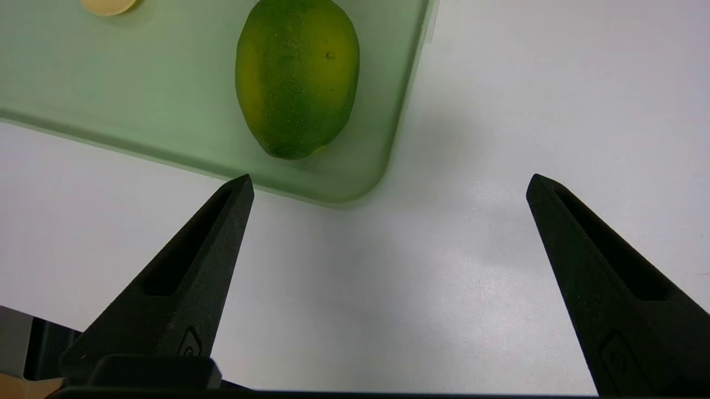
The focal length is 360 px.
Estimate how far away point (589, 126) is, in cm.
20.6
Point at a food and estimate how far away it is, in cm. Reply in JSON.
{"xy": [299, 46], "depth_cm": 15.8}
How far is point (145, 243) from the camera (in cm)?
25.2
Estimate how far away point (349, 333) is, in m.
0.24
